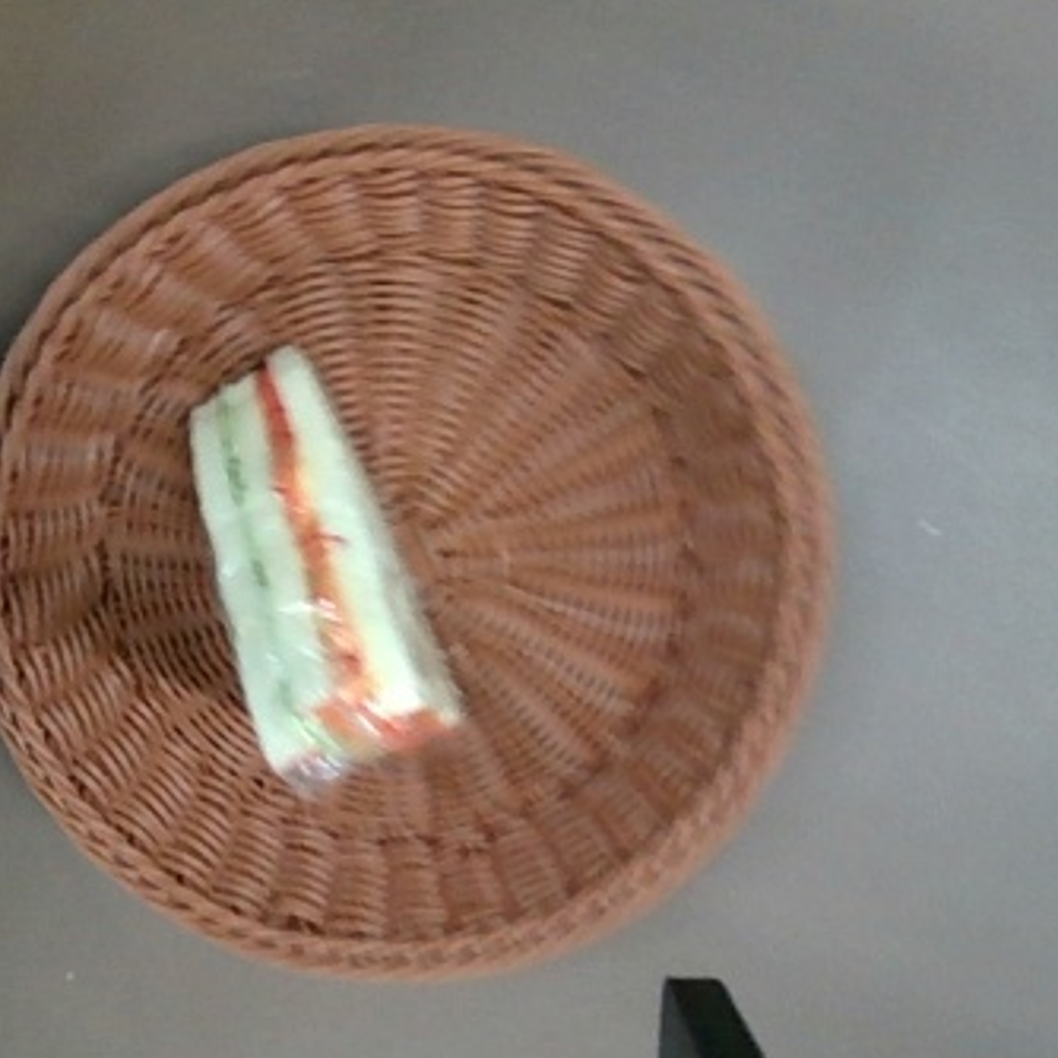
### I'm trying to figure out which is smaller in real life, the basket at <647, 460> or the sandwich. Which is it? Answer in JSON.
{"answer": "sandwich"}

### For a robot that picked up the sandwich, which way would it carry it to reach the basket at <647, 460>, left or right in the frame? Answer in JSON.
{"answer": "right"}

